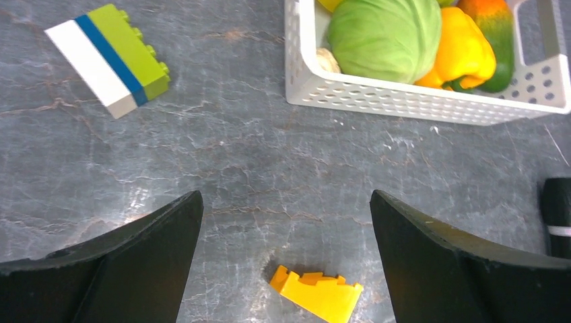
Which direction, as seen by the camera, would carry the yellow pepper at 464,63 toward the toy block at 318,292 rather than away from it: right or left?
left
Compared with the yellow pepper at 464,63, which side edge of the frame is the toy block at 318,292 farther from, left or right?
right
